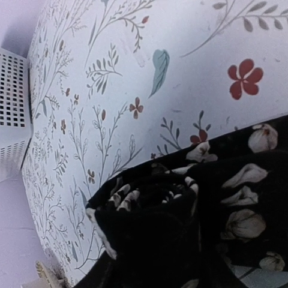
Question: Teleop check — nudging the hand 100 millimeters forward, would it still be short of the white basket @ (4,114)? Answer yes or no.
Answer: yes

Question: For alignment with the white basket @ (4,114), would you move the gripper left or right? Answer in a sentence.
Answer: In this image, the white basket @ (4,114) sits on the gripper's left.

